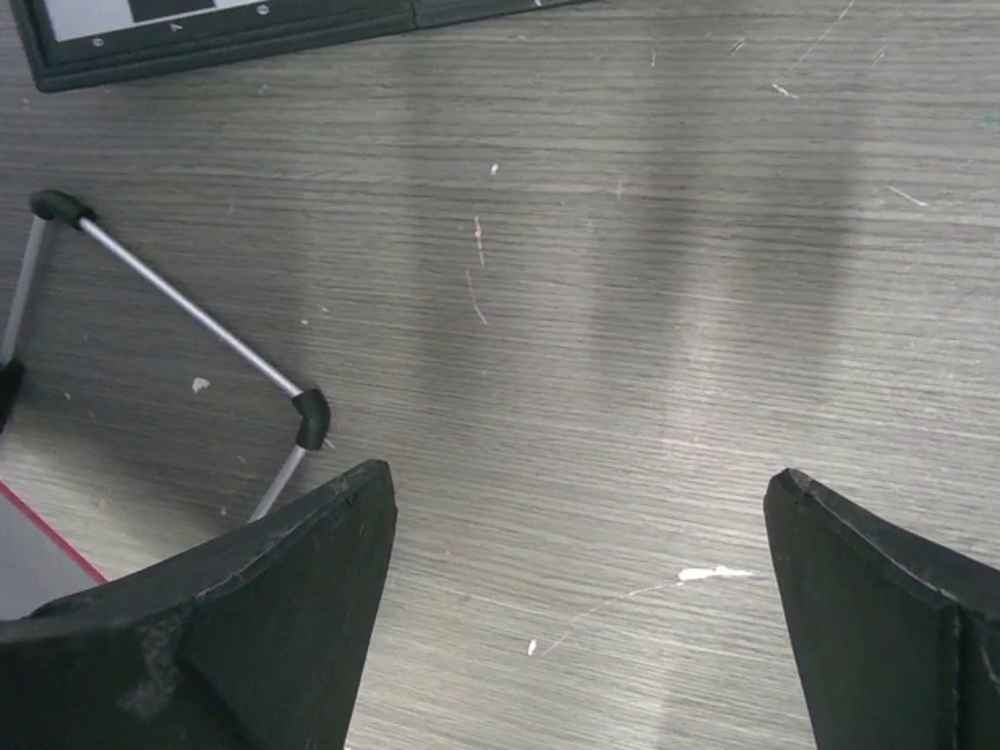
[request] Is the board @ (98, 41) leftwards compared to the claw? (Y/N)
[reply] Y.
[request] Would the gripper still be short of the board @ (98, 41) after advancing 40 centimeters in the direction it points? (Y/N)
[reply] N.
